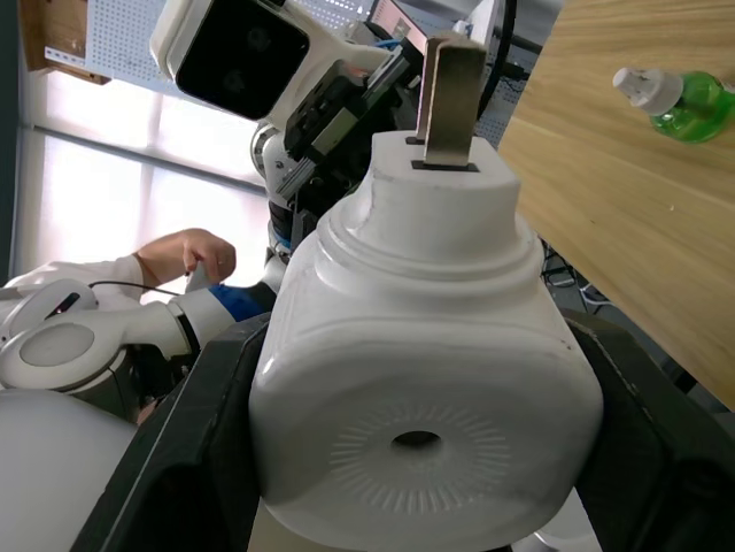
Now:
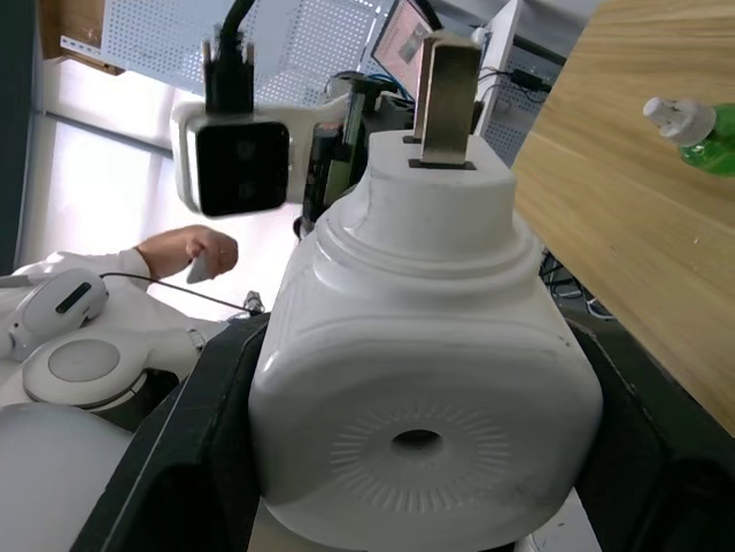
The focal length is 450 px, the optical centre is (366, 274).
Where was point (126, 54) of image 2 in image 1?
[111, 63]
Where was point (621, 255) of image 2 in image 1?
[602, 229]
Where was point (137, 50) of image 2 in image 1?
[121, 58]
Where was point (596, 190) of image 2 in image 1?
[576, 168]
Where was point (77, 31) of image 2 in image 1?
[61, 42]
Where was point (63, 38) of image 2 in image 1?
[47, 49]
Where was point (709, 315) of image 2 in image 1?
[686, 279]
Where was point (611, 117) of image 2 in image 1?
[588, 97]
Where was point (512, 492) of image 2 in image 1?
on the gripper
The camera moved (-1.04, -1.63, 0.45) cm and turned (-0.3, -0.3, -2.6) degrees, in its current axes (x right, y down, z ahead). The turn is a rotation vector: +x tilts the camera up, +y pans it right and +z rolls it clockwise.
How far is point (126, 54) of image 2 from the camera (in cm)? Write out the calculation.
In image 1: (111, 63)
Lens distortion: small
Corrected for the turn = (111, 63) rotated by (0.3, 0.3, 2.6) degrees = (123, 49)
Shift in y = 49 − 54 = -5 px, too small to triangulate
Depth ≈ 135.8 cm
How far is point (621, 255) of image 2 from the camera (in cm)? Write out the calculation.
In image 1: (602, 229)
Lens distortion: small
Corrected for the turn = (602, 229) rotated by (0.3, 0.3, 2.6) degrees = (607, 237)
Shift in y = 237 − 255 = -18 px
Pixels from centre = 237 − 274 = -37 px
Depth = (focal length × move down − pixels from centre × move ahead) / shift = (450 × (-1.63) − (-37) × 0.45) / (-18) = (-733.5 − (-16.65)) / (-18) = -716.85 / (-18) = 39.8 cm
